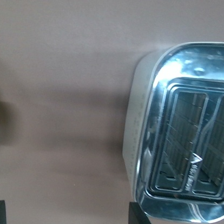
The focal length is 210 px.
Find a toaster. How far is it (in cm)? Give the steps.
Location: (192, 140)
Opposite edges: (188, 43), (188, 222)
Size in pixels = 222 − 43 = 179 px
True size ≈ 25.0 cm
Distance = focal length × true size / size in pixels = 210 × 25.0 / 179 = 29.3 cm
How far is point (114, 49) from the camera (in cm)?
41.7
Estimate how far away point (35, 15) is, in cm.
41.2
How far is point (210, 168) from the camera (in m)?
0.32
